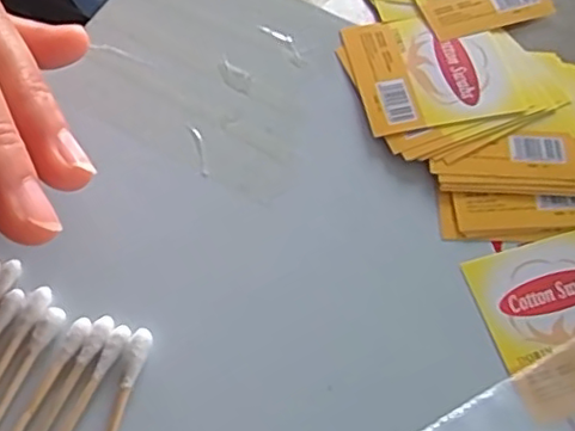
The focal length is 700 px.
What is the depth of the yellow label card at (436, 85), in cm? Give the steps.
Endpoints: (353, 81), (522, 50)
Actual span ~ 5.0 cm
Span in pixels = sqrt((522 - 353)**2 + (81 - 50)**2) = 172 px
Depth = focal length * actual span / span in pixels = 700 * 5.0 / 172 = 20.3 cm
